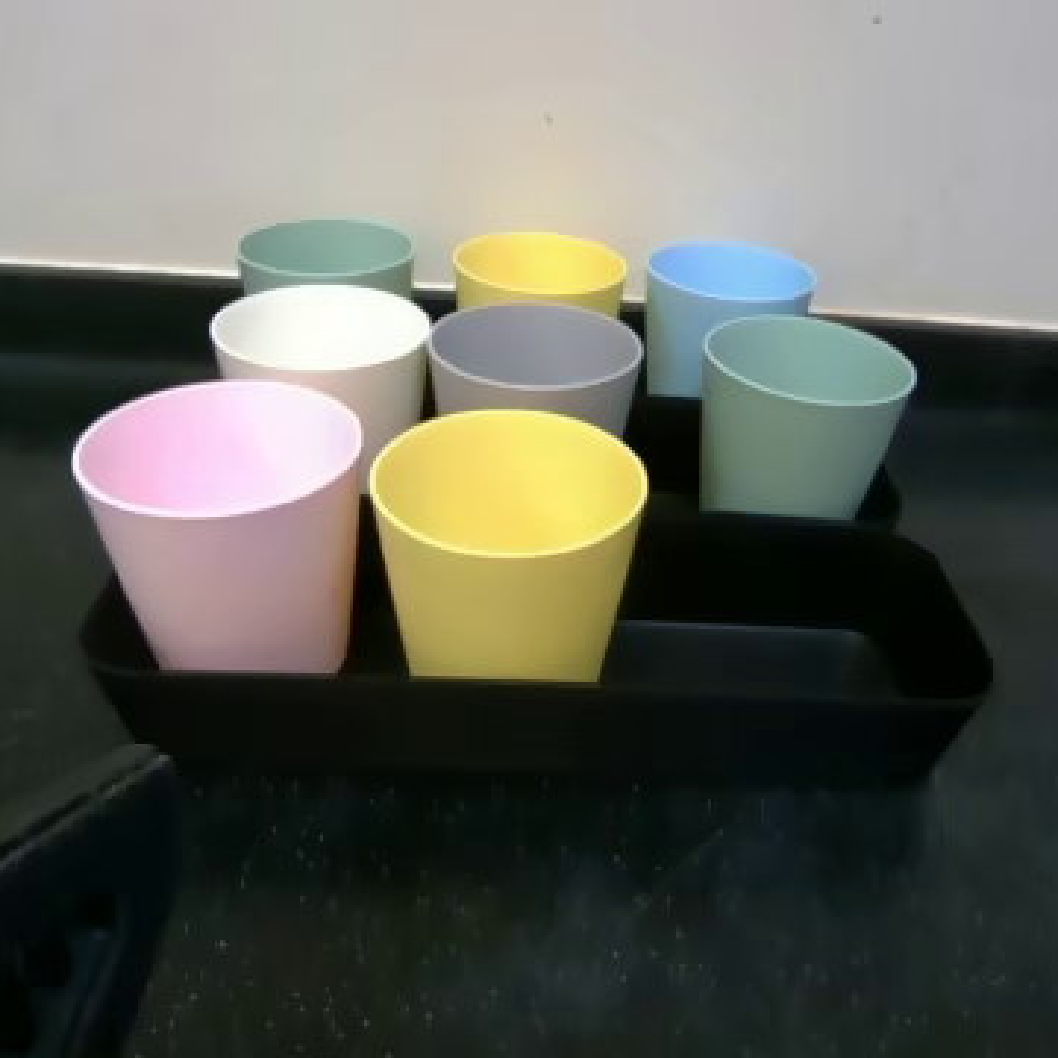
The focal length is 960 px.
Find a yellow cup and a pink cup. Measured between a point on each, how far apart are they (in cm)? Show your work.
Yellow cup: pixel (509, 486), depth ~ 31.0 cm
Pink cup: pixel (216, 465), depth ~ 29.5 cm
Offset in the image plane ~ 9.0 cm
Depth offset = 31.0 - 29.5 = 1.5 cm
Distance = sqrt(offset in the image plane**2 + depth offset**2) = sqrt(9.0**2 + 1.5**2) = 9.1 cm
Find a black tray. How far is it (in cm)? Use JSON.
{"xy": [797, 662], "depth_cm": 34.9}
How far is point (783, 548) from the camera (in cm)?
34.3
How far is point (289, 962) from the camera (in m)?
0.24
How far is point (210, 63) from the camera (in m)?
0.46
